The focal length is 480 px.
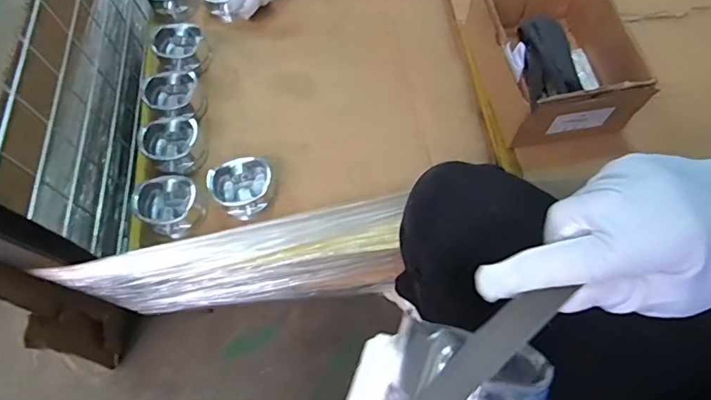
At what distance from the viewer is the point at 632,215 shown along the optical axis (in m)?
0.235

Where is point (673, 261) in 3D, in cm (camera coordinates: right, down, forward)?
(14.6, 2.8, 22.7)

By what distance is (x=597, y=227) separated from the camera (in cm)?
24.1

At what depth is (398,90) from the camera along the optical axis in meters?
0.695

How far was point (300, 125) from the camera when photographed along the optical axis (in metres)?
0.678

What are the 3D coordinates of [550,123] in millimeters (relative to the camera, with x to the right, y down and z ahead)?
(228, -90, 563)

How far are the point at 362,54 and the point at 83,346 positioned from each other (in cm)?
55.3

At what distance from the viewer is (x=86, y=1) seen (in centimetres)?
58.2

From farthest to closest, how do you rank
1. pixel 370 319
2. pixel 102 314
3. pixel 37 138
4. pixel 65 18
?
pixel 370 319 → pixel 102 314 → pixel 65 18 → pixel 37 138

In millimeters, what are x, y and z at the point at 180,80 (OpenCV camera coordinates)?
(-247, -169, 670)

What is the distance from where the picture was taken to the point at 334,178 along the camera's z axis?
25.72 inches

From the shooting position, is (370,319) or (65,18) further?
(370,319)

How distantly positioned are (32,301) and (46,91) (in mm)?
213

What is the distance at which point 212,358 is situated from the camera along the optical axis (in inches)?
32.17

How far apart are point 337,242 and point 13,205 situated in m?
0.318

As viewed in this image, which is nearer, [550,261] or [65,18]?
[550,261]

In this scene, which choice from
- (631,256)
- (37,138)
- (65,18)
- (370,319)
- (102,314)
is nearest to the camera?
(631,256)

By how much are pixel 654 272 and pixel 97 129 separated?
0.605 m

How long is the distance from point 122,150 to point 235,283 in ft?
0.828

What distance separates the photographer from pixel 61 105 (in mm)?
518

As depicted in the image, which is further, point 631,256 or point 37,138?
point 37,138

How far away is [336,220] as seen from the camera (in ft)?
1.708

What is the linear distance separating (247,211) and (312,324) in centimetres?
29.0
